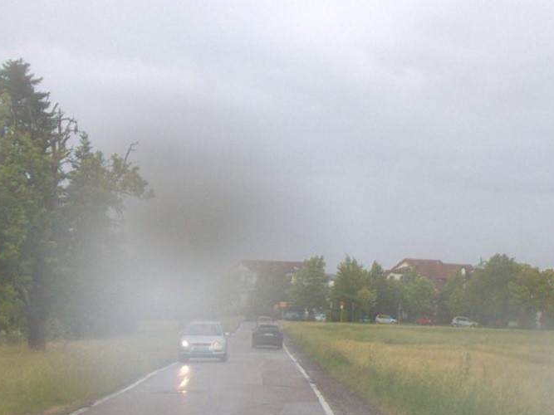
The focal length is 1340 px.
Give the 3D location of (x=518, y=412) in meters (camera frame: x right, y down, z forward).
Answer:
(2.58, 2.09, 14.16)

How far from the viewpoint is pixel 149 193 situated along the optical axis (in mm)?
46696

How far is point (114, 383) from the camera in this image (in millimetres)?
31460

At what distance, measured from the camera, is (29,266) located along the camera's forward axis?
44.0 metres

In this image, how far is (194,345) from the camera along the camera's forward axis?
165ft

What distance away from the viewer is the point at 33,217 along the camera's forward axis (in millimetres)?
44971

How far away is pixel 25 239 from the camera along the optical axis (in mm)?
43671

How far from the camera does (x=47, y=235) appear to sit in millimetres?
44499

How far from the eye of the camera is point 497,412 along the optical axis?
48.4ft

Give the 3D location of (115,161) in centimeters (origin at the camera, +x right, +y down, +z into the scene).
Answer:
(-546, -147, 4612)

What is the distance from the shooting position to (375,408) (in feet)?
77.8
